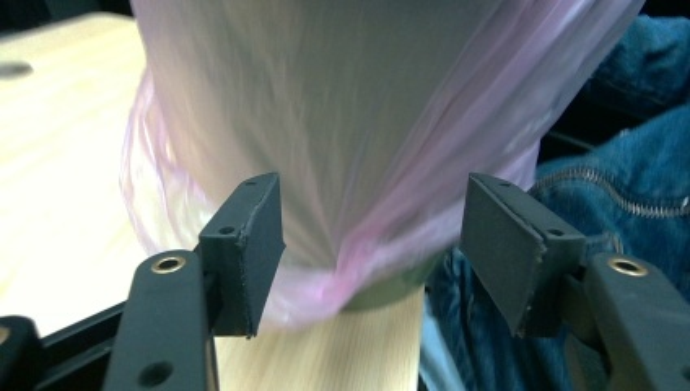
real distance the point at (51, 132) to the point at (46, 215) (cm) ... 13
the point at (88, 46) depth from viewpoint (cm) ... 50
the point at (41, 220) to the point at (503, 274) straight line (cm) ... 31
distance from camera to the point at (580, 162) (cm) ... 23
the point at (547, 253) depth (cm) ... 7
